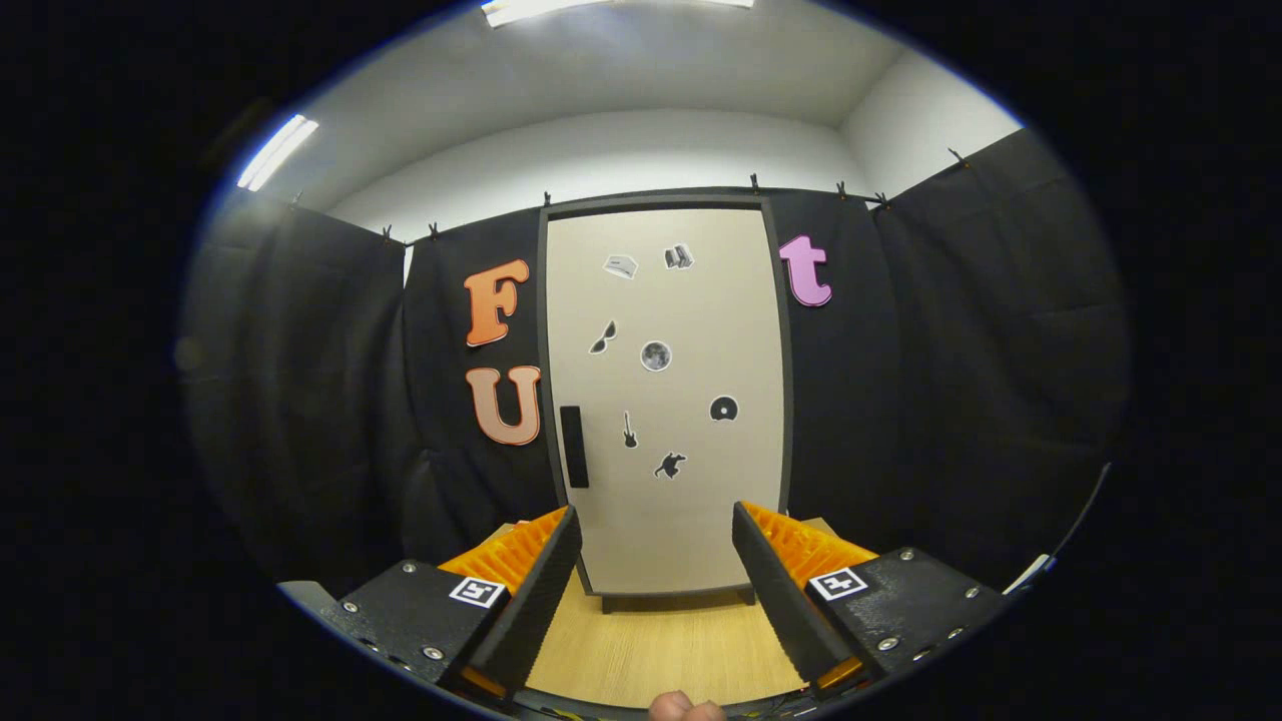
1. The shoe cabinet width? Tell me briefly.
Maybe 13.2 in.
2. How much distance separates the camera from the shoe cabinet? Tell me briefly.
Depth: 17.9 in.
